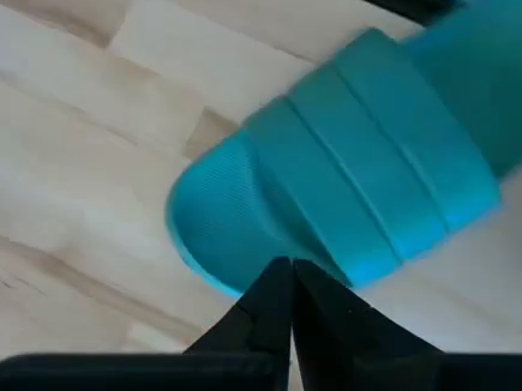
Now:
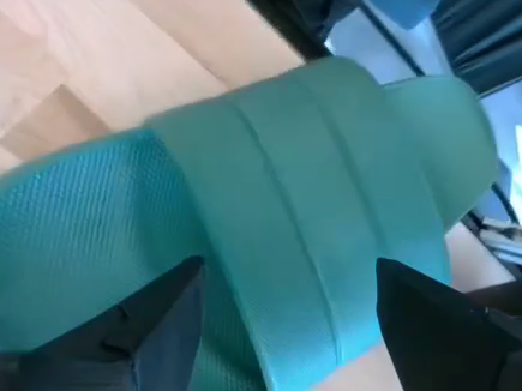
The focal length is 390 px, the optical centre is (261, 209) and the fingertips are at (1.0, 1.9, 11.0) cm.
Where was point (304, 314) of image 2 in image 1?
[357, 229]
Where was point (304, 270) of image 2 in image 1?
[351, 196]
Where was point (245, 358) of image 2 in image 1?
[328, 257]
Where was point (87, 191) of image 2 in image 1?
[227, 172]
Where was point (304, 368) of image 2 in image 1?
[369, 267]
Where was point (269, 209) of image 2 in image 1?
[320, 162]
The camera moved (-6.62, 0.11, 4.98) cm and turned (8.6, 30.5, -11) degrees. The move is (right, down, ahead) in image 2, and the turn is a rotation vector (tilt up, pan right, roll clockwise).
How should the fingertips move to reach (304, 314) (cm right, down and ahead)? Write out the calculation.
Same point in image 1: (357, 229)
Lens distortion: small
With the camera's turn undone = (357, 229) rotated by (-8.6, -30.5, 11) degrees = (133, 288)
Shift in x = 133 − 304 = -171 px
Pixels from centre = 133 − 261 = -128 px
Depth = (focal length × move right − pixels from centre × move ahead) ÷ shift = (390 × (-6.62) − (-128) × 4.98) ÷ (-171) = (-2581.8 − (-637.44)) ÷ (-171) = -1944.36 ÷ (-171) = 11.4 cm
Right of the camera = (x − centre x) × depth ÷ focal length = (304 − 261) × 11.4 ÷ 390 = 1.3 cm
Down from the camera = (y − centre y) × depth ÷ focal length = (314 − 209) × 11.4 ÷ 390 = 3.1 cm
From the fingertips = (right, down, depth) − fingertips = (1.3, 3.1, 11.4) − (1.0, 1.9, 11.0) = (0.3, 1.2, 0.4) cm
Between the fingers? maybe
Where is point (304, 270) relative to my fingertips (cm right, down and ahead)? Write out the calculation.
Same point in image 1: (351, 196)
Lens distortion: small
With the camera's turn undone = (351, 196) rotated by (-8.6, -30.5, 11) degrees = (134, 253)
Shift in x = 134 − 304 = -170 px
Pixels from centre = 134 − 261 = -127 px
Depth = (focal length × move right − pixels from centre × move ahead) ÷ shift = (390 × (-6.62) − (-127) × 4.98) ÷ (-170) = (-2581.8 − (-632.46)) ÷ (-170) = -1949.34 ÷ (-170) = 11.5 cm
Right of the camera = (x − centre x) × depth ÷ focal length = (304 − 261) × 11.5 ÷ 390 = 1.3 cm
Down from the camera = (y − centre y) × depth ÷ focal length = (270 − 209) × 11.5 ÷ 390 = 1.8 cm
From the fingertips = (right, down, depth) − fingertips = (1.3, 1.8, 11.5) − (1.0, 1.9, 11.0) = (0.3, -0.1, 0.5) cm
Between the fingers? maybe
